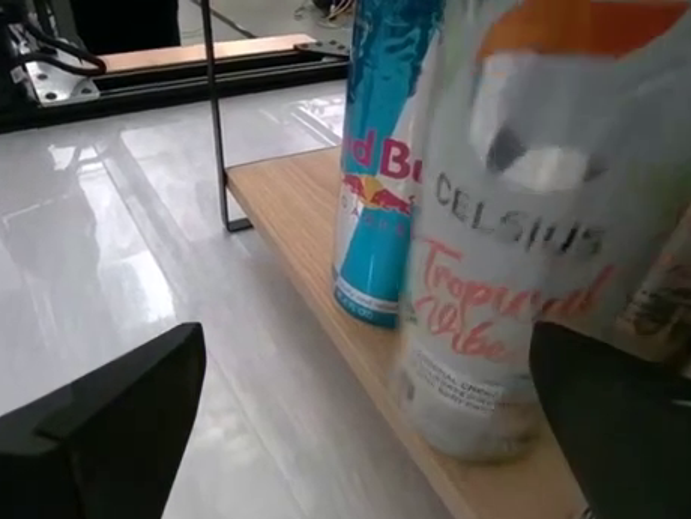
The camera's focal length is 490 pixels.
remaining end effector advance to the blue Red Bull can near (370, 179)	6.9 centimetres
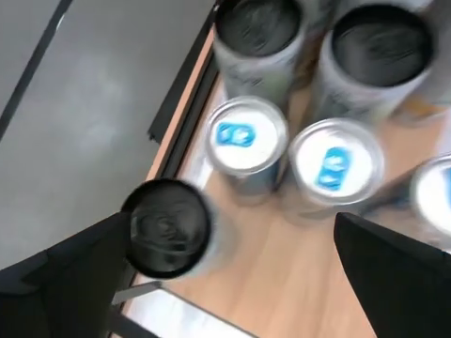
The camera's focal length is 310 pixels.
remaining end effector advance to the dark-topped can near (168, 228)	4.6 centimetres
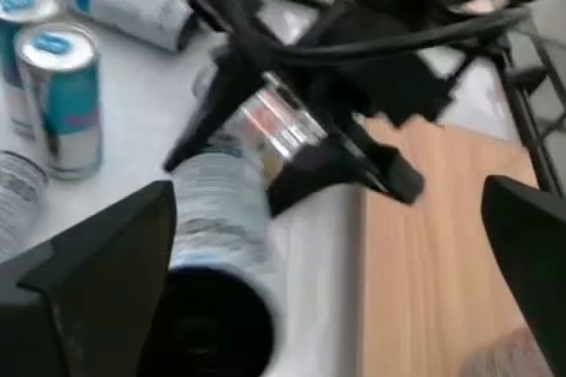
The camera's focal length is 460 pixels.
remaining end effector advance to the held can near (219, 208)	7.0 centimetres
